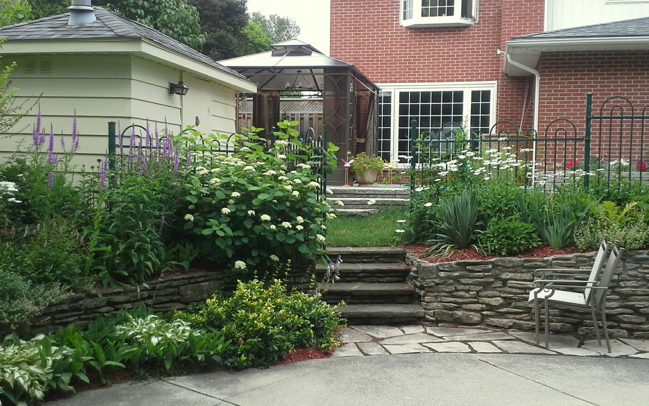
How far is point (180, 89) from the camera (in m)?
7.457
